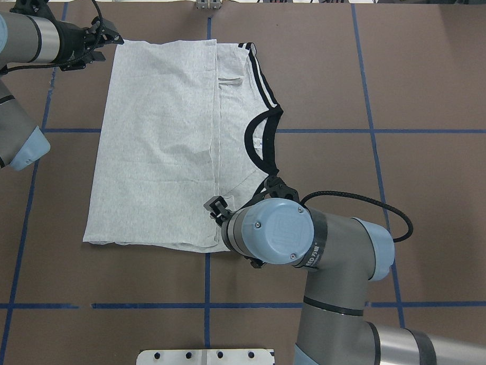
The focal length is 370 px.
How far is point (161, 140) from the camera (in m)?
0.886
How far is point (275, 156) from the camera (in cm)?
86.8
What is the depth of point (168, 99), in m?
0.925
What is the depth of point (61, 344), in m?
0.731
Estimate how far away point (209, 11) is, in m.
1.021
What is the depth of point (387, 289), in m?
0.771
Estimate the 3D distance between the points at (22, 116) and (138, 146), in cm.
28.8
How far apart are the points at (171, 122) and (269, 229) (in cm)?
54.4
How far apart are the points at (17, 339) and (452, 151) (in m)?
1.047
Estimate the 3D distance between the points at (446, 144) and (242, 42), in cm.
56.6
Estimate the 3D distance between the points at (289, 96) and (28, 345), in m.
0.797
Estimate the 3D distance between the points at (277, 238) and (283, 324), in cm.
40.7
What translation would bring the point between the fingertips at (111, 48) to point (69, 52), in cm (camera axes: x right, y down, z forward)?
-3.1, 5.8, -15.1
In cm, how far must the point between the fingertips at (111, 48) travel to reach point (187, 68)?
20.4
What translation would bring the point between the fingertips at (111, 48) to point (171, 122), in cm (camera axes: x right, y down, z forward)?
12.0, 14.9, 9.4
